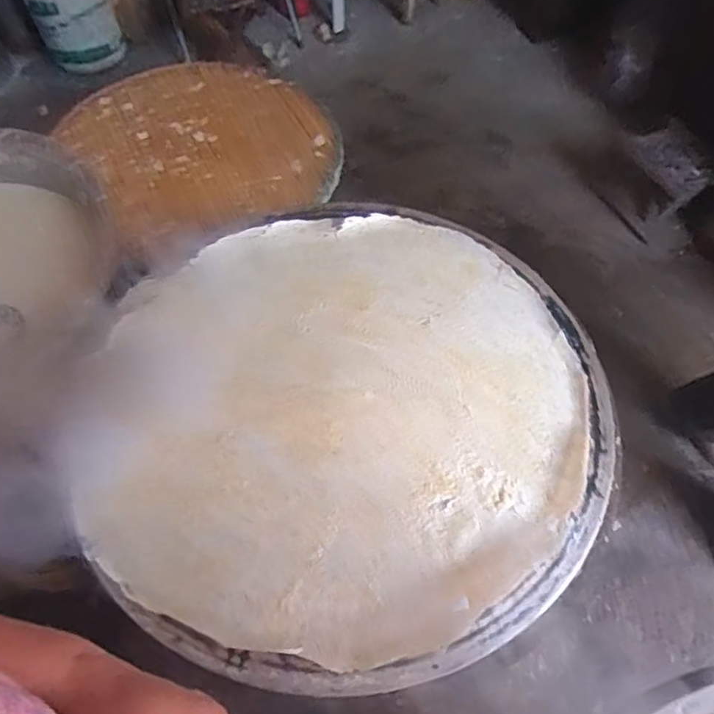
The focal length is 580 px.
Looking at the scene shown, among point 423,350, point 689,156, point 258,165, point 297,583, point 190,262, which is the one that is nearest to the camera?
point 297,583

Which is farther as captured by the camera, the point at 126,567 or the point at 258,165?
the point at 258,165

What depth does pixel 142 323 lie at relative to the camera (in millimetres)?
778

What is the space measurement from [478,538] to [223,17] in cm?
212.2

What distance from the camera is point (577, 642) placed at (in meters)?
1.16

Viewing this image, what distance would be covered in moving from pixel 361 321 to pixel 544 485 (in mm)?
294

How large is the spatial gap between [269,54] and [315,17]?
244 mm

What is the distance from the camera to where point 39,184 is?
40.67 inches

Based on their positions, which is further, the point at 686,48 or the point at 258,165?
the point at 686,48

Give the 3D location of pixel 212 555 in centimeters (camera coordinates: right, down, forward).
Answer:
(-14.9, 20.6, 58.4)

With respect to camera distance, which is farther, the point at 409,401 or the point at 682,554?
the point at 682,554

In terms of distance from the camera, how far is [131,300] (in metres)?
0.79

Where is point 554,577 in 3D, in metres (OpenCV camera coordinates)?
(0.200, 0.224, 0.570)

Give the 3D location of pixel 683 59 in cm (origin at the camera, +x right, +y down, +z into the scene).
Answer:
(97.1, -87.5, 181.5)

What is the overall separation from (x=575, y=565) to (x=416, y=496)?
0.578 ft

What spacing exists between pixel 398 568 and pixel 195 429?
0.27 m

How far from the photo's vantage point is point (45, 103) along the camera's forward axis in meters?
2.37

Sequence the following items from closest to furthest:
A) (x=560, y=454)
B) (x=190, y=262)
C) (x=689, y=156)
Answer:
(x=560, y=454) < (x=190, y=262) < (x=689, y=156)

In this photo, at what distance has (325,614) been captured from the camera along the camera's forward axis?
550 millimetres

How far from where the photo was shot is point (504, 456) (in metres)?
0.64

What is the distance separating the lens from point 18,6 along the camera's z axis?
2125 millimetres

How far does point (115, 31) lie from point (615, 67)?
1.75 metres

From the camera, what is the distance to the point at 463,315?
0.75m
